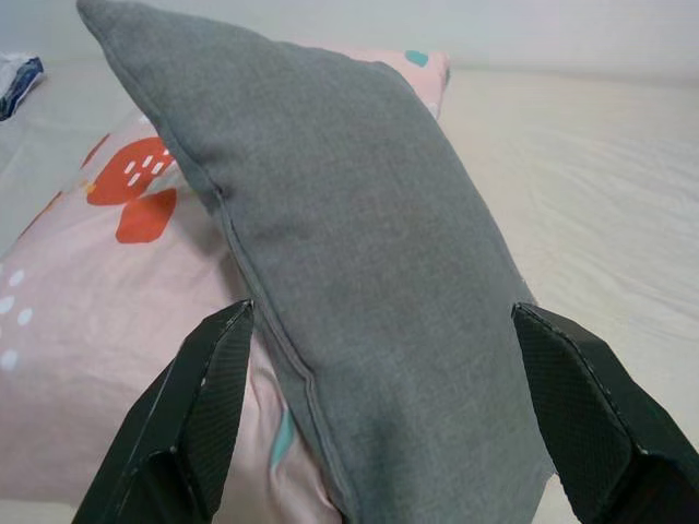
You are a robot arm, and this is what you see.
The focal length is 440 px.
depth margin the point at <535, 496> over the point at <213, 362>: 7 inches.
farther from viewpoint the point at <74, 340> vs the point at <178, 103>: The point at <74, 340>.
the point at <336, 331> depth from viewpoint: 9 inches.
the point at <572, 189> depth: 26 inches.
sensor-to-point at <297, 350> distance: 9 inches.
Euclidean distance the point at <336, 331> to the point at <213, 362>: 6 inches.
